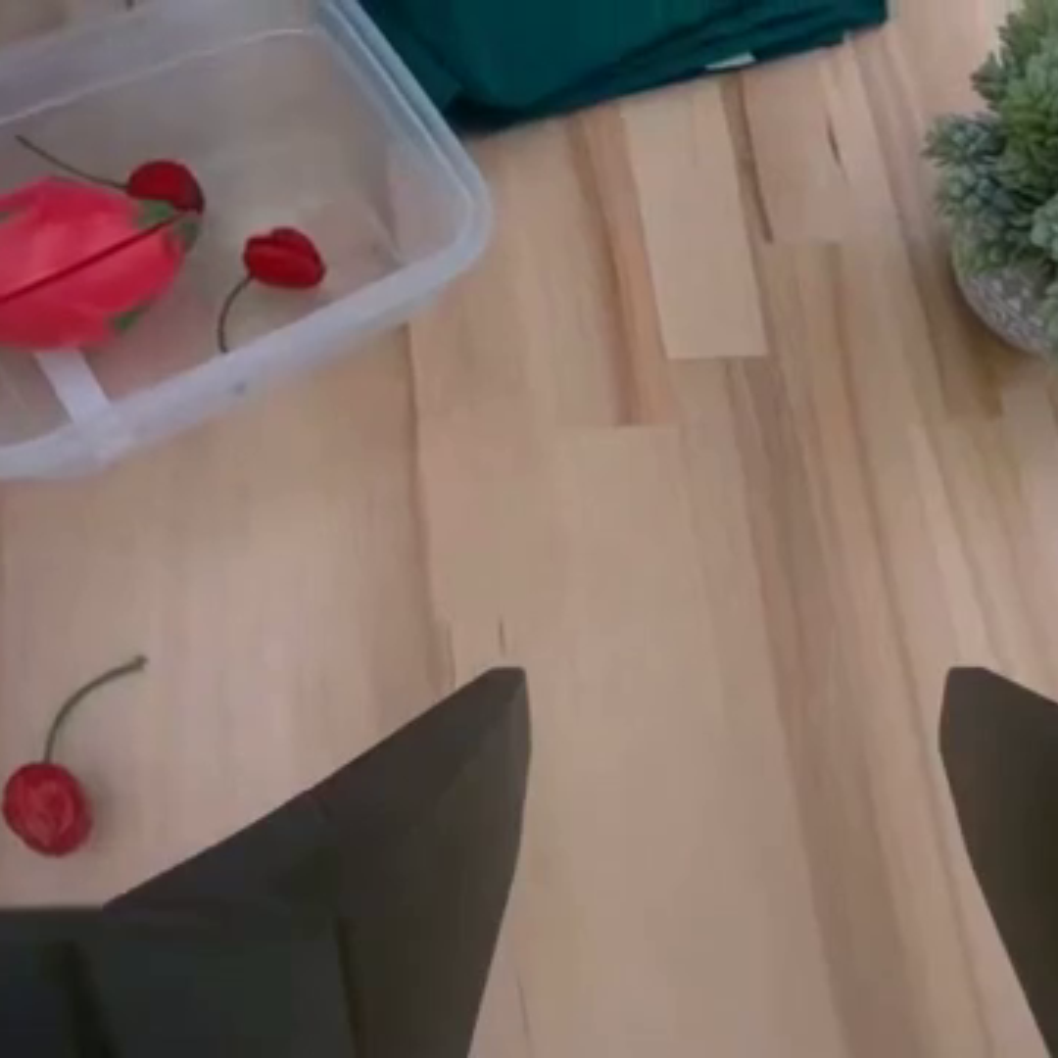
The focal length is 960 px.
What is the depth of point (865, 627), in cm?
34.5
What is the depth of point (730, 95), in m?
0.40
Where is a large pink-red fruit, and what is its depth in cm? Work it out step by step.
Location: (45, 263)
Endpoints: (30, 348), (72, 179)
Size in pixels = sqrt((72 - 30)^2 + (348 - 179)^2) = 174 px
Physical size ≈ 5.1 cm
Distance = focal length * physical size / size in pixels = 960 * 5.1 / 174 = 28.1 cm
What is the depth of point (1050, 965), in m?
0.08
